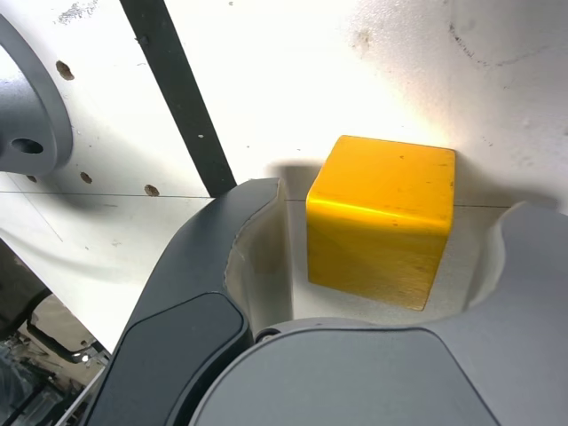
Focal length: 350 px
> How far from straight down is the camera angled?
46°
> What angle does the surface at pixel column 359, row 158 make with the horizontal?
90°
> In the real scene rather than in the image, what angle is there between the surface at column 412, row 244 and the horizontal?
8°
